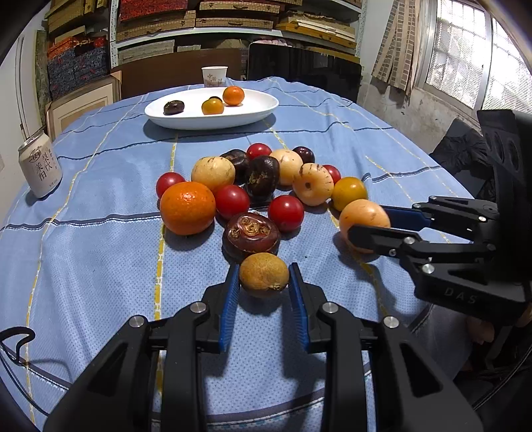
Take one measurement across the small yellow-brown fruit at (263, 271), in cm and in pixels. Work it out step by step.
Actual size ≈ 2.5 cm
Opposite edges: (257, 253), (271, 296)
Size in pixels = sqrt((271 - 257)^2 + (296 - 253)^2) = 45 px
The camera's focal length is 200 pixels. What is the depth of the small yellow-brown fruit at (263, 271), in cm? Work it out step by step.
Distance from the camera = focal length * actual size / size in pixels = 200 * 2.5 / 45 = 11.1 cm
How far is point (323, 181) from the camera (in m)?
0.174
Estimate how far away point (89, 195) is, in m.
0.178
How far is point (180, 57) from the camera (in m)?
0.930
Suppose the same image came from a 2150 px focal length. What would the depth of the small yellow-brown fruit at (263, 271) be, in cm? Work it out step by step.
Distance from the camera = focal length * actual size / size in pixels = 2150 * 2.5 / 45 = 119.4 cm
